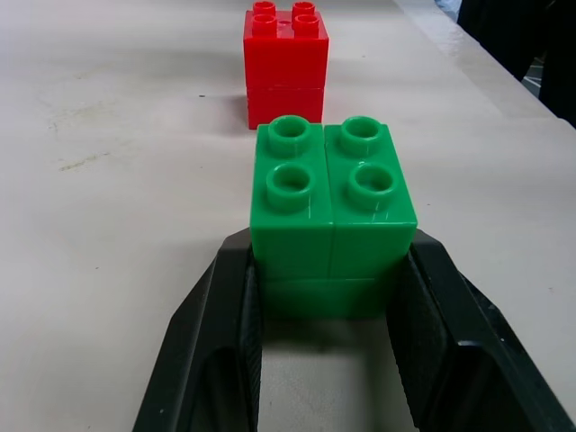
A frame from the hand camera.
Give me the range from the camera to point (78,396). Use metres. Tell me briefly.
Around 0.073 meters.

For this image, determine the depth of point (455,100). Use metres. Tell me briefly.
Roughly 0.168 meters.

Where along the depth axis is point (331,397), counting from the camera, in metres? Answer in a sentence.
I'd say 0.074 meters.

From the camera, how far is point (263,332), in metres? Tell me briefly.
0.083 meters or so.

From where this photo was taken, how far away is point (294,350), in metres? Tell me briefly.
Roughly 0.079 meters.

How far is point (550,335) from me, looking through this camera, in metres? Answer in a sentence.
It's about 0.083 meters away.

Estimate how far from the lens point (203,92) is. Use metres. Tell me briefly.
Depth: 0.165 meters.

